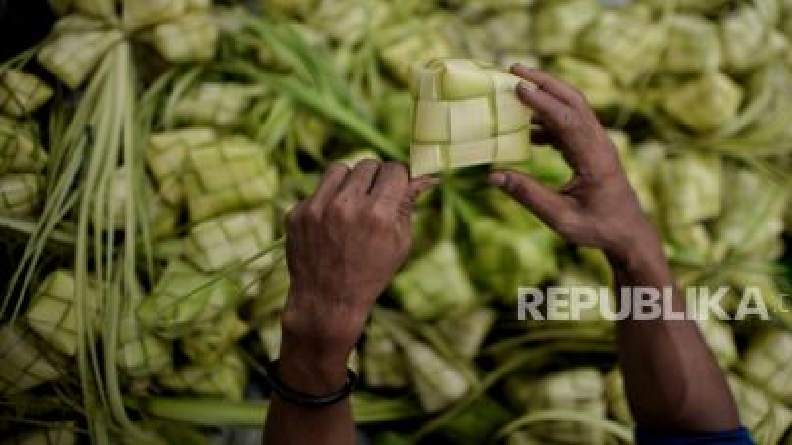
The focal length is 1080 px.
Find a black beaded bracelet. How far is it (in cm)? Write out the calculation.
Pixel: (308, 398)
Endpoints: (269, 385), (349, 393)
Apparent size = √((349 − 269)² + (393 − 385)²) = 80 px
Actual size ≈ 5.7 cm
Depth = focal length × actual size / apparent size = 1080 × 5.7 / 80 = 77.0 cm
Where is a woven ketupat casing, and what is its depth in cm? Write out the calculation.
Pixel: (465, 116)
Endpoints: (414, 108), (528, 126)
Apparent size = √((528 − 414)² + (126 − 108)²) = 115 px
Actual size ≈ 8.7 cm
Depth = focal length × actual size / apparent size = 1080 × 8.7 / 115 = 81.7 cm
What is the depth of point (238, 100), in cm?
107.8
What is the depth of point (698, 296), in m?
1.09
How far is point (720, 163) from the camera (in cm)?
118.3
